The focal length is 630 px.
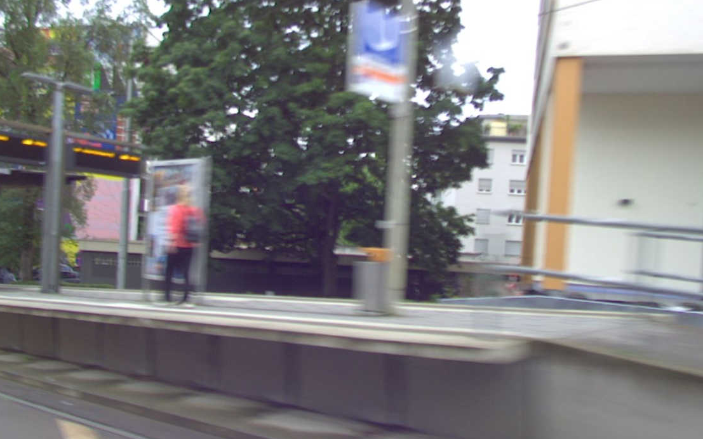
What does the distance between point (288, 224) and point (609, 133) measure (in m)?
13.0

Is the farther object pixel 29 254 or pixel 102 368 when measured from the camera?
pixel 29 254

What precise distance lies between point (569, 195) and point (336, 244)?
14.5 m

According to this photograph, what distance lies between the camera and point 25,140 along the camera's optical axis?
94.3ft

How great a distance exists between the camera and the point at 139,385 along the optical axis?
7.57 m

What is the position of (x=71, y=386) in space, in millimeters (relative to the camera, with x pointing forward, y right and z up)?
(8592, -3949, -2291)

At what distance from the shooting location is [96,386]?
26.9 ft

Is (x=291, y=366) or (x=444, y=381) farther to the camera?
(x=291, y=366)

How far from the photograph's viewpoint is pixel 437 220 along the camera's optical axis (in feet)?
108

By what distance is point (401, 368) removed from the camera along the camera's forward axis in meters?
5.58

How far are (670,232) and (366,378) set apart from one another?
1447 centimetres

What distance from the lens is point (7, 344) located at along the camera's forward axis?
842 centimetres

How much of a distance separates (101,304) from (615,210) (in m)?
25.5

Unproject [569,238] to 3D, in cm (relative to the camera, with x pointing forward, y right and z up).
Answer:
(1459, 490, -42)

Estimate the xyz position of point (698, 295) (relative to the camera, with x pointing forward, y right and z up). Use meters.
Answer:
(16.67, 8.85, -1.93)

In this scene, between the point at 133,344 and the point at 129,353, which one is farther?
the point at 133,344

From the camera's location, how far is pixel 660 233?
1694cm

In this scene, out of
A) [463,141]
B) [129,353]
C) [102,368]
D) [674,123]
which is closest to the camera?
[129,353]

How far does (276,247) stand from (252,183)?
287 cm

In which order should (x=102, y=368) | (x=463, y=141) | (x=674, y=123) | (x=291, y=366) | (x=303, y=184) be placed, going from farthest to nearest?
(x=463, y=141) > (x=303, y=184) > (x=674, y=123) > (x=102, y=368) > (x=291, y=366)

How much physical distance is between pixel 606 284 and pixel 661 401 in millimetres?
13749

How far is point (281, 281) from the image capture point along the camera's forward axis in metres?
33.7

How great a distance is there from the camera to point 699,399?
454cm
